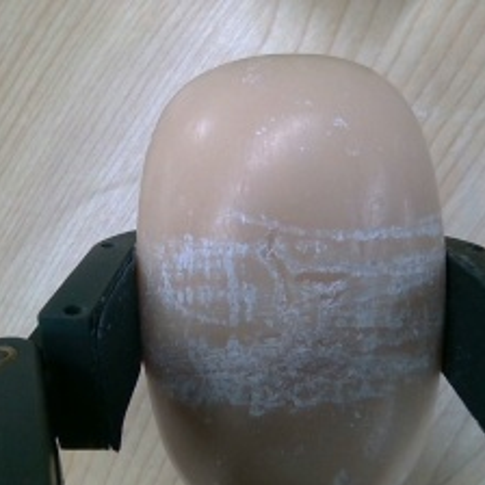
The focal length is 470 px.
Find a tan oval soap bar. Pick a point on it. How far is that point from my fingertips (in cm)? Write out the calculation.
Where the fingertips would meet: pixel (280, 268), depth ~ 11.2 cm
Tan oval soap bar: pixel (291, 250), depth ~ 6.7 cm
Ahead = object depth - fingertip depth = 6.7 - 11.2 = -4.5 cm
Right of the fingertips ~ -0.2 cm
Down from the fingertips ~ -0.3 cm
Distance = sqrt(ahead**2 + right**2 + down**2) = sqrt((-4.5)**2 + (-0.2)**2 + (-0.3)**2) = 4.5 cm
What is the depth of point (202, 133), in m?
0.070
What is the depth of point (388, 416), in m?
0.074
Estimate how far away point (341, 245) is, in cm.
6.7
